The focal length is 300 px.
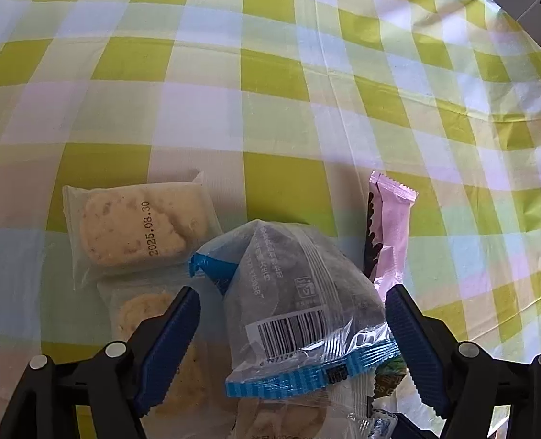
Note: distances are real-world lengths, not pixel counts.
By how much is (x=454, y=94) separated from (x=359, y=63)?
0.143 metres

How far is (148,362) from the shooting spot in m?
0.071

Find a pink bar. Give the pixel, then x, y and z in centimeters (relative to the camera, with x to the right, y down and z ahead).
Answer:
(388,231), at (6.8, 0.7, 16.2)

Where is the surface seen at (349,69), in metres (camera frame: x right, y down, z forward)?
(0.076, -0.148, 0.257)

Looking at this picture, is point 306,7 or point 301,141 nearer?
point 301,141

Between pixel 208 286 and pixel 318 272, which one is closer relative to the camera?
pixel 318 272

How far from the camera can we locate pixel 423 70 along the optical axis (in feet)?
0.962

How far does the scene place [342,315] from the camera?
0.103 metres

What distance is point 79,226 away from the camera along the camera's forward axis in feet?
0.387

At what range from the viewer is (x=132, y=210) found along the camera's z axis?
0.127 m

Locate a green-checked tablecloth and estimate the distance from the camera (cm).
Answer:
(244,64), 21.3 cm

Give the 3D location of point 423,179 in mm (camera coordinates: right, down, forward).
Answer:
(134, -35, 233)

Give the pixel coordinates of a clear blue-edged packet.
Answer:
(292, 304)

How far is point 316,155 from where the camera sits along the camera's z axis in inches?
7.87

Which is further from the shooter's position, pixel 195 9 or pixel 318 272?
pixel 195 9

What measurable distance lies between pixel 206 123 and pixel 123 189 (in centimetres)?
7.6

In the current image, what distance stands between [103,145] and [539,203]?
470 millimetres

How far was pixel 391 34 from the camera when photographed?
293 millimetres

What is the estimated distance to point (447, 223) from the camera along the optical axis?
8.79 inches

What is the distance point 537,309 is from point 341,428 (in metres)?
0.341
